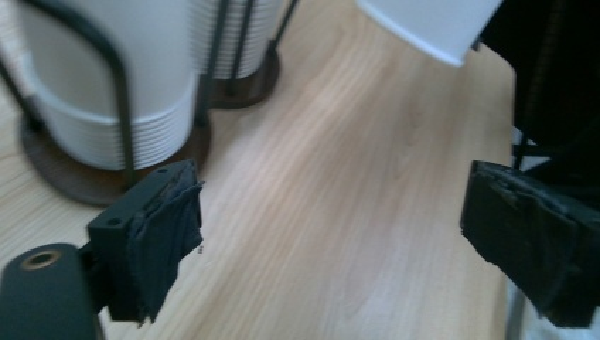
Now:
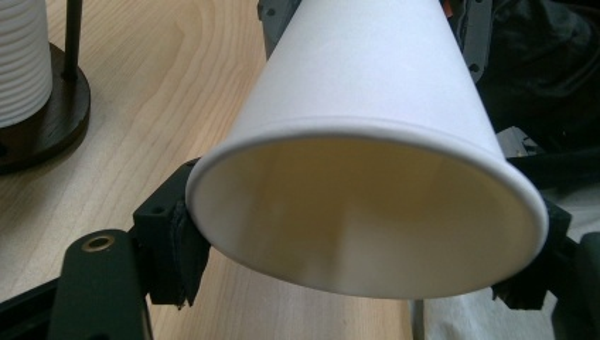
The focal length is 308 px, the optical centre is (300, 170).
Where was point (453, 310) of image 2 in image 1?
hidden
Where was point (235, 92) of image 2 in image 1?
[377, 83]
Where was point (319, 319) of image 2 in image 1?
[418, 274]
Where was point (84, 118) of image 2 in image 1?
[275, 82]
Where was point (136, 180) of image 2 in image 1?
[300, 131]
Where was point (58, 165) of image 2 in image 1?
[256, 110]
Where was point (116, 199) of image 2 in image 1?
[287, 140]
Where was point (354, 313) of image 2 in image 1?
[450, 284]
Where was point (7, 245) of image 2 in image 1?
[228, 151]
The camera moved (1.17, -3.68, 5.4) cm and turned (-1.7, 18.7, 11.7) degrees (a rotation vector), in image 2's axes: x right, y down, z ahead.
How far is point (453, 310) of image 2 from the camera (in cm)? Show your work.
Same point in image 1: hidden, so can't triangulate
Estimated depth ≈ 22.5 cm
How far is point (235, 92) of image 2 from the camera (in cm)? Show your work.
Same point in image 1: (377, 83)
Lens distortion: small
Corrected for the turn = (377, 83) rotated by (1.7, -18.7, -11.7) degrees = (256, 71)
Disparity in x = 256 − 235 = 21 px
Pixels from centre = 256 − 300 = -44 px
Depth = (focal length × move right − pixels from centre × move ahead) / disparity = (308 × 1.17 − (-44) × 5.4) / 21 = (360.36 − (-237.6)) / 21 = 597.96 / 21 = 28.5 cm
